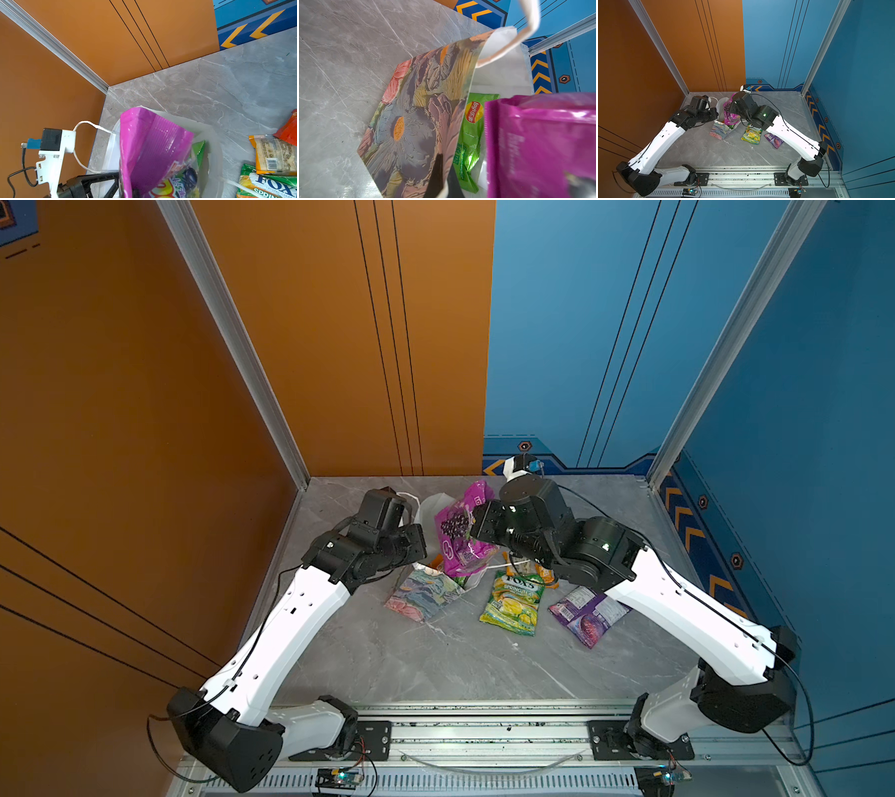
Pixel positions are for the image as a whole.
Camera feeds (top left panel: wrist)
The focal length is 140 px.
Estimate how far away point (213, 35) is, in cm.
50.2
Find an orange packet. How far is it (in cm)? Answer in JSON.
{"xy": [273, 155], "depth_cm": 31.3}
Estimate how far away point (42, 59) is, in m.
0.618
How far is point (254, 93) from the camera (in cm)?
40.6
